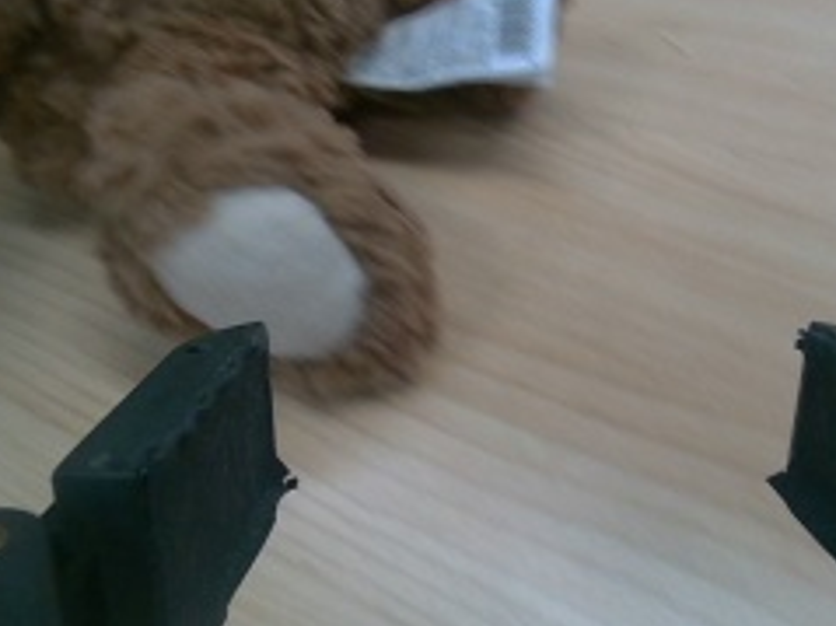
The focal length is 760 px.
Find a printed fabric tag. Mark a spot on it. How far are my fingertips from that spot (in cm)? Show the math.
Where the fingertips would meet: pixel (527, 369), depth ≈ 11.2 cm
Printed fabric tag: pixel (463, 29), depth ≈ 23.8 cm
Forward = object depth − fingertip depth = 23.8 − 11.2 = 12.6 cm
Right of the fingertips ≈ -1.0 cm
Down from the fingertips ≈ -9.9 cm
Straight-line distance = √(forward² + right² + down²) = √(12.6² + (-1.0)² + (-9.9)²) = 16.1 cm
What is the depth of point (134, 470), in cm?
6.4
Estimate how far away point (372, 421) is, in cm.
19.2
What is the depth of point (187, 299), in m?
0.183
